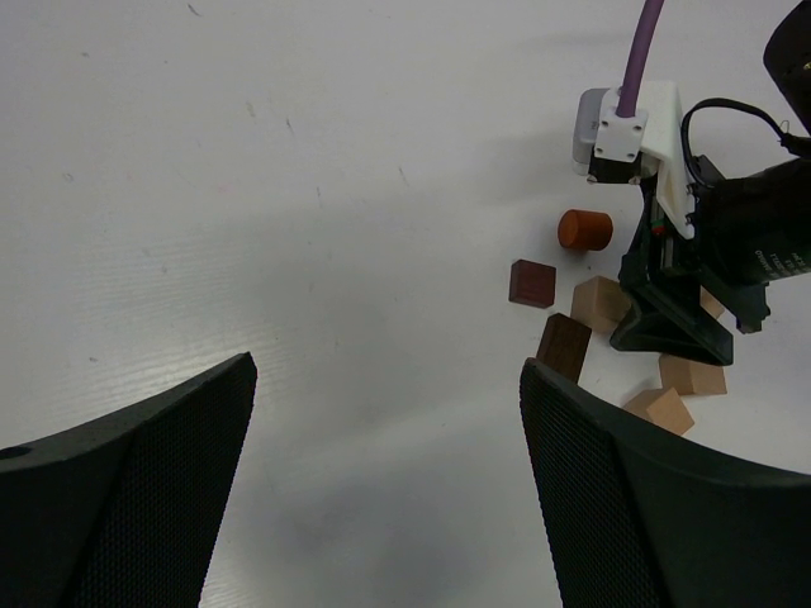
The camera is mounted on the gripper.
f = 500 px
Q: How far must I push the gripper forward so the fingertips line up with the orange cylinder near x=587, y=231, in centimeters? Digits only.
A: 19.3
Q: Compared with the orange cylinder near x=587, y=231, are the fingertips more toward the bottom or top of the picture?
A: bottom
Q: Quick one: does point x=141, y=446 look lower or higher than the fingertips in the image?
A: lower
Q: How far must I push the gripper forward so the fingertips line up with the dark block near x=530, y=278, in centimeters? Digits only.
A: 16.0
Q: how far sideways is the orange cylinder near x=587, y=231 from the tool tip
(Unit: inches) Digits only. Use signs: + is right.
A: 5.4
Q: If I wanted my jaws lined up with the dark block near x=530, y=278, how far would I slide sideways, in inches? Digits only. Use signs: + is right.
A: 3.7
